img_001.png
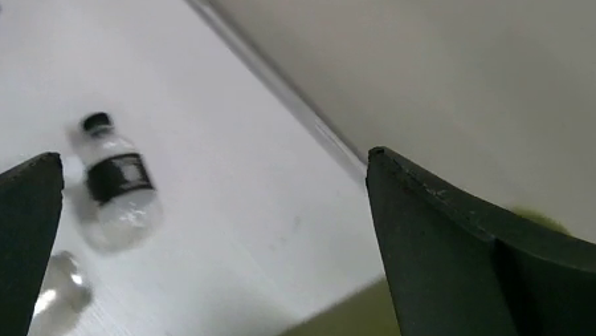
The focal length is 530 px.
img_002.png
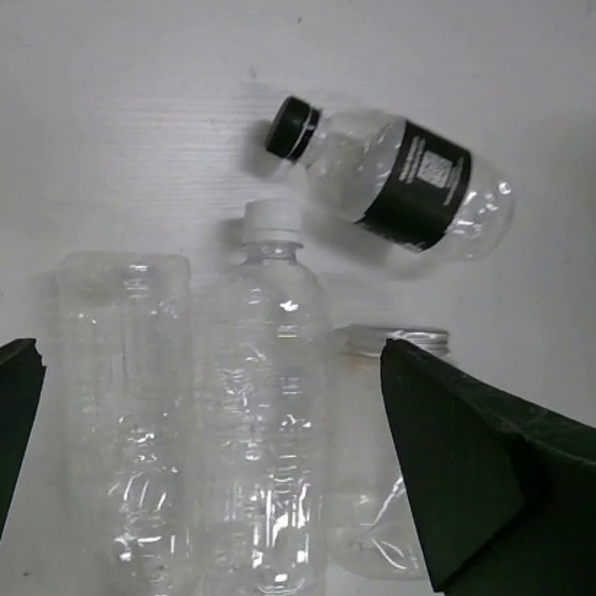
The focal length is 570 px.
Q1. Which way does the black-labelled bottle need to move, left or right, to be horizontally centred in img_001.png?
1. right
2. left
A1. 1.

